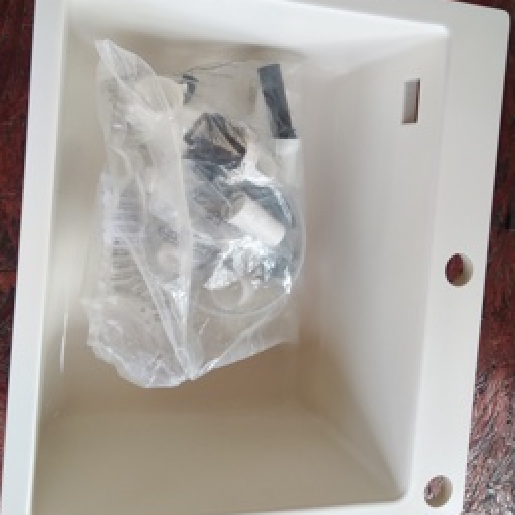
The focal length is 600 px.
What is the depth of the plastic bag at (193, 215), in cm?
73.5
